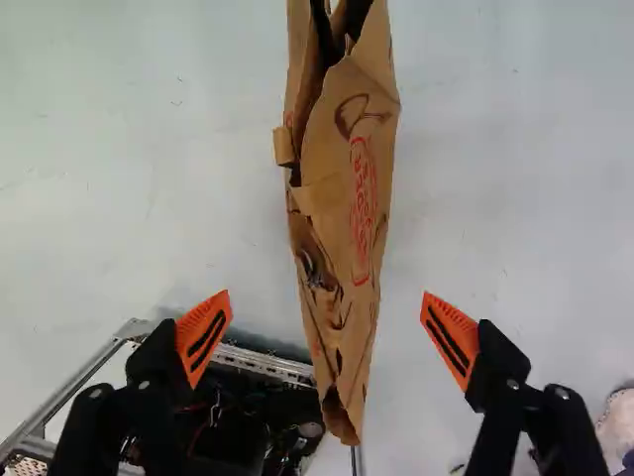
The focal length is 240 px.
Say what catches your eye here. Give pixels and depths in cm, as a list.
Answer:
- creased brown paper bag [343,197]: 18.9 cm

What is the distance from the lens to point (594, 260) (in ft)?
1.72

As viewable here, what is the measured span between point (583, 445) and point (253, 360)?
582mm

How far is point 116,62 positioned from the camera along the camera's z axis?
0.39 meters

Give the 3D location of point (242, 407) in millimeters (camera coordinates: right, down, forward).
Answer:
(-187, 359, 528)

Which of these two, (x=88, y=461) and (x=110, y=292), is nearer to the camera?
(x=88, y=461)

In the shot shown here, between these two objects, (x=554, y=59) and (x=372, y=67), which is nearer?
(x=372, y=67)

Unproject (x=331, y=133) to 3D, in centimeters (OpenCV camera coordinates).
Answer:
(0.4, -8.1, 16.9)

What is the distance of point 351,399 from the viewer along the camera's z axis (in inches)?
9.23

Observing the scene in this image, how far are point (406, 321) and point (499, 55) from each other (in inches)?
21.94

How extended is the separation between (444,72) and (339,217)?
0.39 meters

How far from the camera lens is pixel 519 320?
1.933 feet

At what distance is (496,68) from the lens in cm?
39.0

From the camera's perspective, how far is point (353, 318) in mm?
232

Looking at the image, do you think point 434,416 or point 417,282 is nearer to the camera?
point 417,282

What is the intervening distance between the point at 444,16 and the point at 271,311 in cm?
65.9

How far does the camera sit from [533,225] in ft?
1.62

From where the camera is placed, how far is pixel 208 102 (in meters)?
0.42
